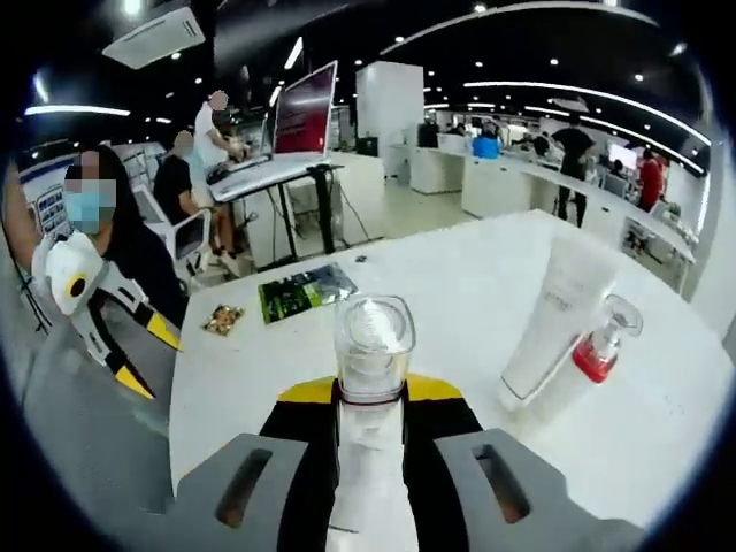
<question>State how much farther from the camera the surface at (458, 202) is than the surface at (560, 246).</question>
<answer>around 3.07 m</answer>
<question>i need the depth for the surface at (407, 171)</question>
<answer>around 3.95 m</answer>
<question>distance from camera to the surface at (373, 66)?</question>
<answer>around 3.21 m</answer>
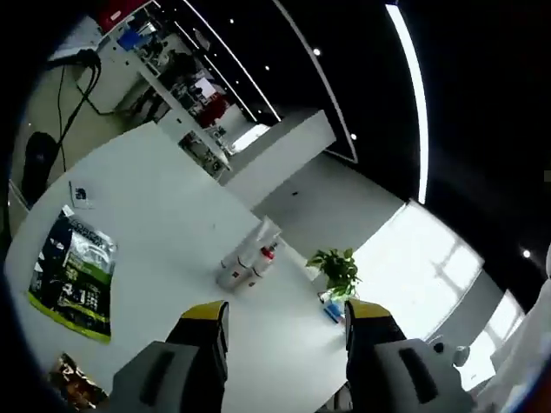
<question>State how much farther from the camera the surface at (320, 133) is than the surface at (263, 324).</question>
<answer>around 2.53 m</answer>
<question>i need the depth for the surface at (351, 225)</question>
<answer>around 2.77 m</answer>
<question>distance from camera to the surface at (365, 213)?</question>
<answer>around 2.77 m</answer>
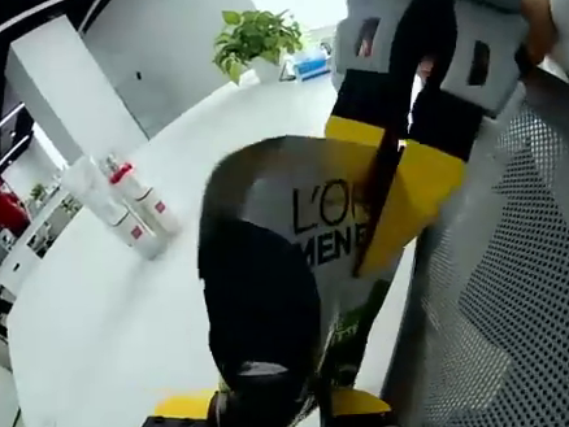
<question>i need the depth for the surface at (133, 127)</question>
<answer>around 2.58 m</answer>
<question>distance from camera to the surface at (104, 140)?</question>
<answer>around 2.29 m</answer>
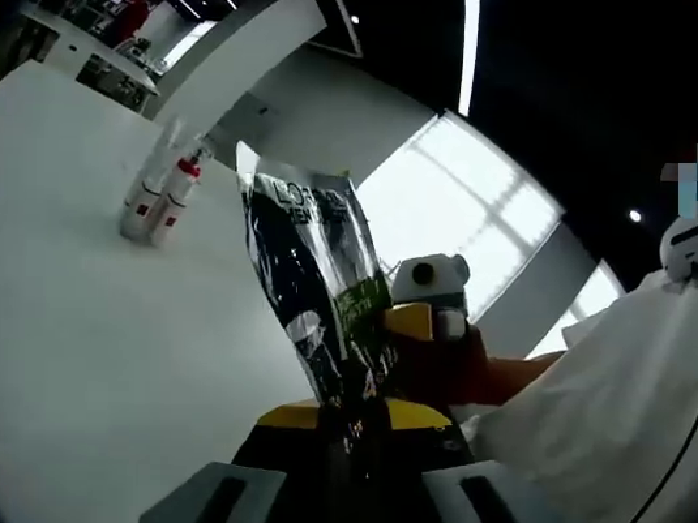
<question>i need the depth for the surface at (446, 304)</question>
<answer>around 0.26 m</answer>
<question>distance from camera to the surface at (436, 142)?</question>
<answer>around 2.66 m</answer>
